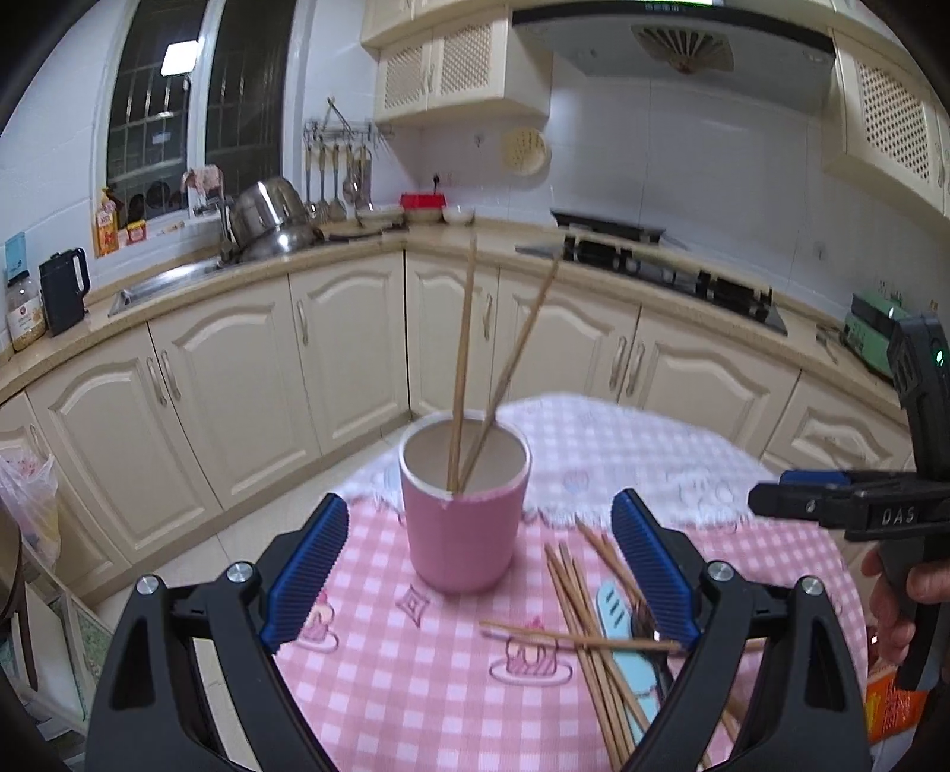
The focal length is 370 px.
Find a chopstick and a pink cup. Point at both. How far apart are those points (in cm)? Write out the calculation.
Chopstick: at (456, 421), depth ≈ 24.1 cm
Pink cup: at (463, 540), depth ≈ 20.3 cm
Difference in the image plane ≈ 6.8 cm
Depth difference = 24.1 - 20.3 = 3.8 cm
Distance = √(difference in the image plane² + depth difference²) = √(6.8² + 3.8²) = 7.8 cm
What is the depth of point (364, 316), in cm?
115.9
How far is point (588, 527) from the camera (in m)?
0.296
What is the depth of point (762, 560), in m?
0.247
